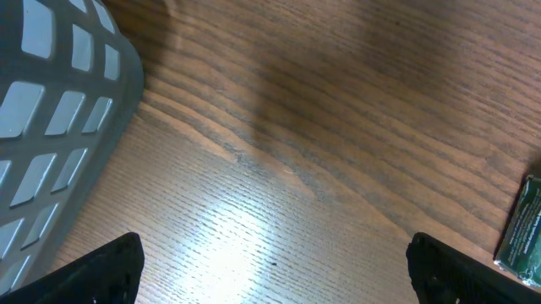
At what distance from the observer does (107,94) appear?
0.495 ft

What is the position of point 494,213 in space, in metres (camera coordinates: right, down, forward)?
(0.148, 0.041, 0.182)

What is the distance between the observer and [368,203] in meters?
0.189

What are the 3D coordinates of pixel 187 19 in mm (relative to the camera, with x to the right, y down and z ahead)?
(-61, -95, 194)

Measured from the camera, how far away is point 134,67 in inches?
7.01

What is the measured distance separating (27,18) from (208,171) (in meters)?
0.126

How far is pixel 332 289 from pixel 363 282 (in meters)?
0.023

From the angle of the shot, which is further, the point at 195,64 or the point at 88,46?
the point at 195,64

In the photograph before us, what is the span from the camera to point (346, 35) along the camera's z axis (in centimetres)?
18.5

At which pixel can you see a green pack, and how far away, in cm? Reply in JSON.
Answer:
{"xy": [523, 232], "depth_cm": 17.2}

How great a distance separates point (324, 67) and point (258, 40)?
4.9cm

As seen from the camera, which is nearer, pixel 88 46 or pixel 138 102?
pixel 88 46

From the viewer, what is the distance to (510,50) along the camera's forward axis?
6.90 inches

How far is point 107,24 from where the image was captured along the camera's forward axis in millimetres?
144

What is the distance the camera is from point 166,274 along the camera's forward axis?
206mm

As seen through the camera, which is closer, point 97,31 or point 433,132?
point 97,31

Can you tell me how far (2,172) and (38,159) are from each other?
1.6 centimetres

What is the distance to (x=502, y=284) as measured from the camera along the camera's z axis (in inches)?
2.40
